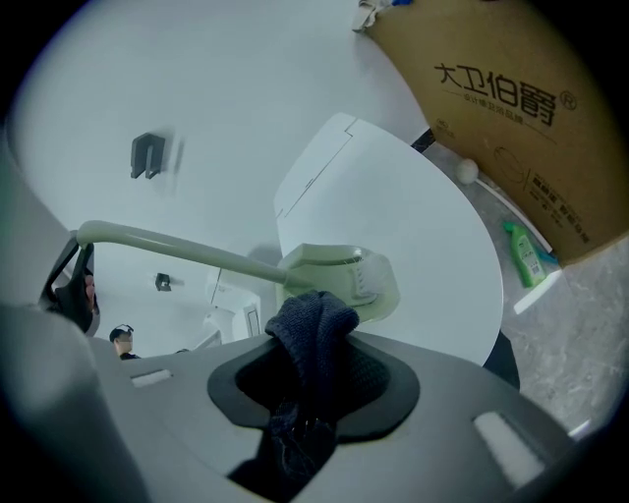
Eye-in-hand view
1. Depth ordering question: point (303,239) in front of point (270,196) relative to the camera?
Yes
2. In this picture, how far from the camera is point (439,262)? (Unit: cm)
It's 14.7 centimeters away.
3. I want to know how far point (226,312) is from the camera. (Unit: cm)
Close to 148.6 centimeters.
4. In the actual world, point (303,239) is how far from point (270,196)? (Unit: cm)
The distance is about 47.2 centimeters.
